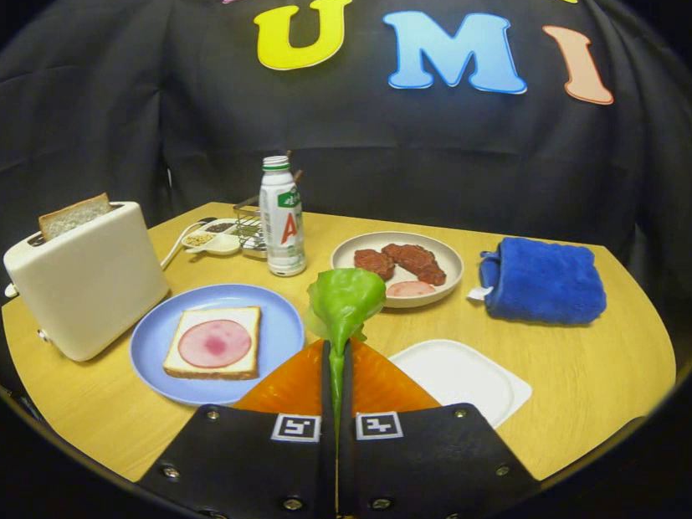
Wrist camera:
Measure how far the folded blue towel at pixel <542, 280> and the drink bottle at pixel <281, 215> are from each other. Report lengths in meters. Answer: Just about 0.373 m.
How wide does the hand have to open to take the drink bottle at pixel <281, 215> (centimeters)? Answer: 6.1 cm wide.
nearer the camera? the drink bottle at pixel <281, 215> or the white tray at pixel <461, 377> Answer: That would be the white tray.
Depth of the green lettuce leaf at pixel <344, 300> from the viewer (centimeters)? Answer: Estimated at 14.7 cm.
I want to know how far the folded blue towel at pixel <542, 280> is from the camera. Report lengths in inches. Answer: 10.5 in or so.
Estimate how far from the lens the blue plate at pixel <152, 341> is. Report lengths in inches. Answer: That's 9.7 in.
